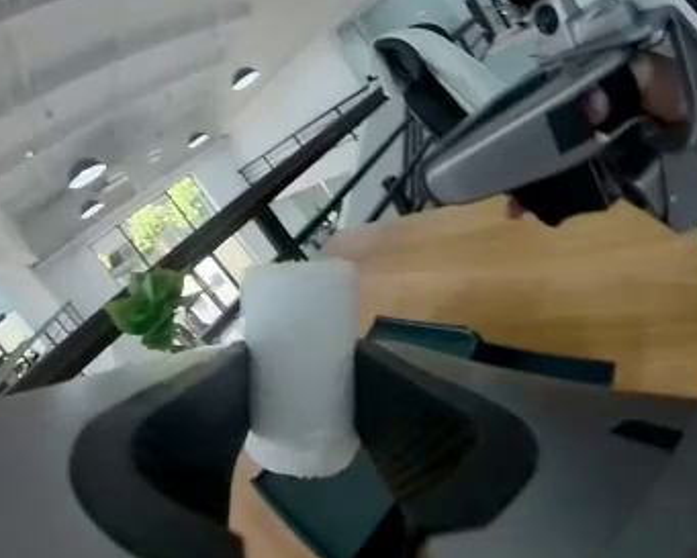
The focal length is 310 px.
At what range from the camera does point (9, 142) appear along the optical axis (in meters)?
2.571

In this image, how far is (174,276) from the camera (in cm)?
45.1

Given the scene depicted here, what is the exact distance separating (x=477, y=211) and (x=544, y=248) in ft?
0.641

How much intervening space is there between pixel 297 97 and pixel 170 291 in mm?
6472

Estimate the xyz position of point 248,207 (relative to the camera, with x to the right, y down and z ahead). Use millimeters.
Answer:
(-284, -197, 829)

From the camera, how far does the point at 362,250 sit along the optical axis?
2.598ft

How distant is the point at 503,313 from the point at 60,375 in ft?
2.730

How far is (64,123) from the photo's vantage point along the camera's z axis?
3.243 m

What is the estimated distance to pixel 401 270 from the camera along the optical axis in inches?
25.06

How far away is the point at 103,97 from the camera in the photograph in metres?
3.490

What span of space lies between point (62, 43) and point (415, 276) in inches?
178.41

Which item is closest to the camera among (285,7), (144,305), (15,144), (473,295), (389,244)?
(144,305)

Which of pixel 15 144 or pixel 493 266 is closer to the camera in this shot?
pixel 493 266

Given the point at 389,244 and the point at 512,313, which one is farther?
the point at 389,244

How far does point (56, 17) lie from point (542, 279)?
429.4 centimetres

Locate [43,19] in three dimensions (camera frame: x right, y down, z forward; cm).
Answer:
(-306.9, -241.4, 142.0)

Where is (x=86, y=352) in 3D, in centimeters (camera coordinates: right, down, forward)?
(-55.9, 20.2, 55.8)

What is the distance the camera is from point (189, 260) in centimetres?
70.0

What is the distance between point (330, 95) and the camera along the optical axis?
531.0 cm

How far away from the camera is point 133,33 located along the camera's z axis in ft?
9.017

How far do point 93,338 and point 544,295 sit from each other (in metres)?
0.849

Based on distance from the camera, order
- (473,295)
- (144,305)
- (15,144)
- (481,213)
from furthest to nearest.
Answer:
(15,144) → (481,213) → (473,295) → (144,305)
